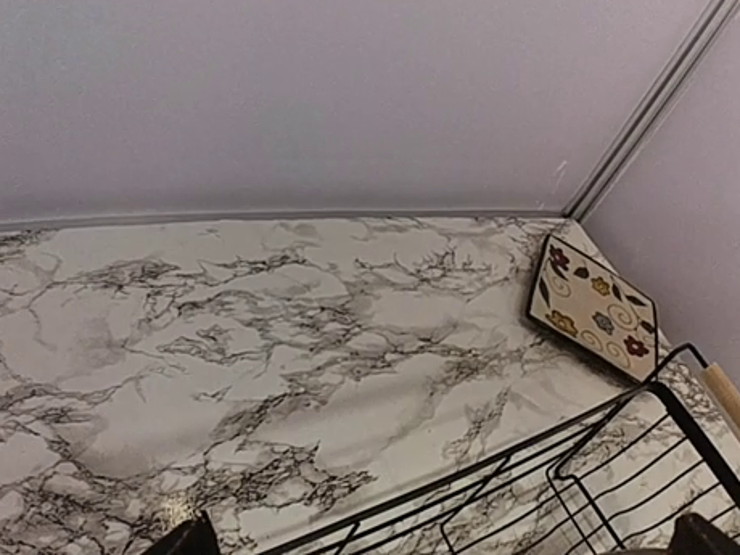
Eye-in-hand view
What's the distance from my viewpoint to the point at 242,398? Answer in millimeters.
Depth: 455 mm.
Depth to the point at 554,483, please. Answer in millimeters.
Approximately 498 mm.
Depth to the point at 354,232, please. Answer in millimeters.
661 mm.
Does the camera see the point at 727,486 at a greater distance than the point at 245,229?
no
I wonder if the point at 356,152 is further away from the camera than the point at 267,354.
yes
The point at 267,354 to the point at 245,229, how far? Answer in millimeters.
Straight line: 166 mm.
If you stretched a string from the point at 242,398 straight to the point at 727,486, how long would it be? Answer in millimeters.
Best guess: 428 mm.
